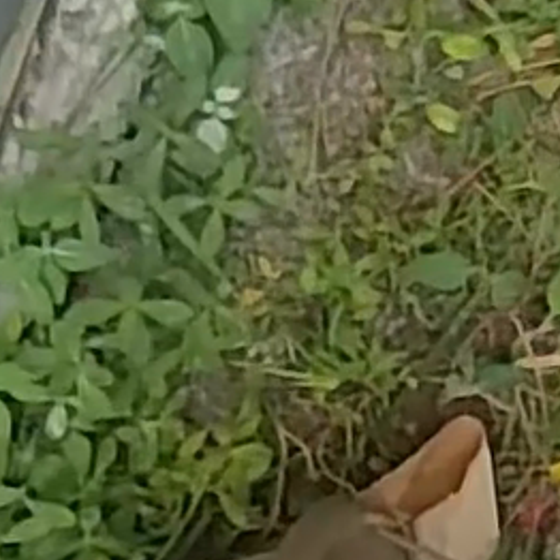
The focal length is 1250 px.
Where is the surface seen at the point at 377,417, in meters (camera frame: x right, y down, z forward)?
(0.047, 0.067, 0.607)

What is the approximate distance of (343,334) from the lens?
582 mm

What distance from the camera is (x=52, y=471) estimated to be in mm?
565

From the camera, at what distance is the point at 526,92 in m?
0.572

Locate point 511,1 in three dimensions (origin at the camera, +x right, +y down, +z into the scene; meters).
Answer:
(0.103, -0.123, 0.548)

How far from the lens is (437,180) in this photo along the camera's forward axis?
593 mm

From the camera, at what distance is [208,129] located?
0.543 meters

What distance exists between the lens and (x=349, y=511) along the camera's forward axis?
1.754 feet

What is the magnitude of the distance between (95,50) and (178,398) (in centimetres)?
16.1

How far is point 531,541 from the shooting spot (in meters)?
0.593

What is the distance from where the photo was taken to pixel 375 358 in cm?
57.8

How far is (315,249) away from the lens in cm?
55.0

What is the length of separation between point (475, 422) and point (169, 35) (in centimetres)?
22.8

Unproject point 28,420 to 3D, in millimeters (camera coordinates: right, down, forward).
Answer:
(-112, 63, 565)
